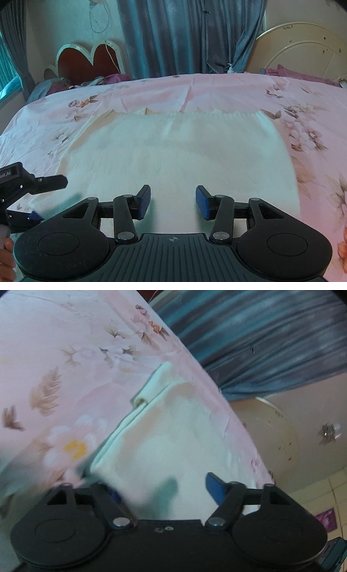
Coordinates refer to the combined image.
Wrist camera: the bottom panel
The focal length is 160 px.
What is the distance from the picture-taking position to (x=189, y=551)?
46 mm

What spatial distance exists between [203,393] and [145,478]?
0.993ft

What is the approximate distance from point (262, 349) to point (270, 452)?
1.281 metres

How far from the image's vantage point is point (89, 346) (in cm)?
16.1

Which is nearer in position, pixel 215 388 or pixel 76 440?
pixel 76 440

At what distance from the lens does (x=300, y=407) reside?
1368 mm

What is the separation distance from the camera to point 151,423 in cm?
18.7

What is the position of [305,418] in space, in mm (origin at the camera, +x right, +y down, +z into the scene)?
(1627, -226, 1405)

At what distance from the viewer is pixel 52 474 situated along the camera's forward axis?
0.090 m

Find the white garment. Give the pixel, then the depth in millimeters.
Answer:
(174, 431), 219 millimeters

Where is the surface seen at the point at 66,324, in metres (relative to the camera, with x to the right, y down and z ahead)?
(-0.131, -0.143, 0.137)

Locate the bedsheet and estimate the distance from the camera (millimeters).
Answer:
(54, 355), 118 millimeters

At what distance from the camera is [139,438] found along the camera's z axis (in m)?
0.164

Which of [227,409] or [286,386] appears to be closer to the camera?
[227,409]

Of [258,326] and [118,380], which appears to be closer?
[118,380]

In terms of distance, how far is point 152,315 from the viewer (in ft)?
1.137

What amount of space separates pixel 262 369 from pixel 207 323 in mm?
686

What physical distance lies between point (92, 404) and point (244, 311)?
62.10 inches

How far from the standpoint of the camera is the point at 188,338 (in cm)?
131.3
